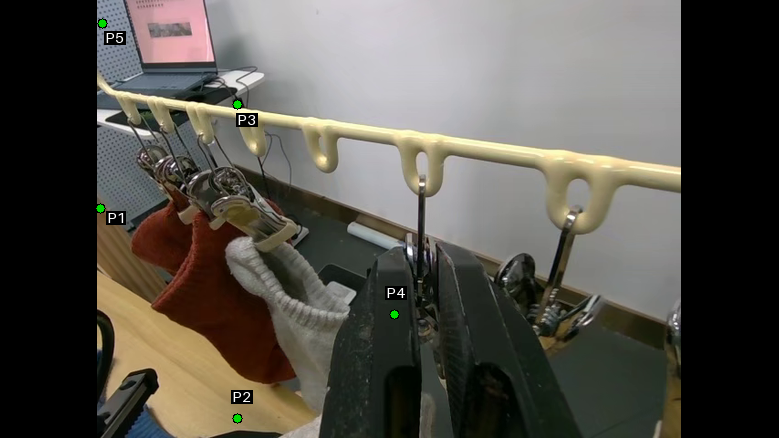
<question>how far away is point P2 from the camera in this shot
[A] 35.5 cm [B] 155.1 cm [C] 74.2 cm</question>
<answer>A</answer>
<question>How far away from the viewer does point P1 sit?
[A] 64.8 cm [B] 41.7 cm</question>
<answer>B</answer>
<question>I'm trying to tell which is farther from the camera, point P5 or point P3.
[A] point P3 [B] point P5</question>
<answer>B</answer>
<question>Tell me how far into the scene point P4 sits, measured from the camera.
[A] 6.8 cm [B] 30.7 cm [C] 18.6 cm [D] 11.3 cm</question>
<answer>A</answer>
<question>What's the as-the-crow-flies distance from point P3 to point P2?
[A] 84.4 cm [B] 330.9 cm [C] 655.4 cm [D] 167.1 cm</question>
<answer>A</answer>
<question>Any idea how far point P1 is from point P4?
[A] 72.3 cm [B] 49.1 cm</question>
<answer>B</answer>
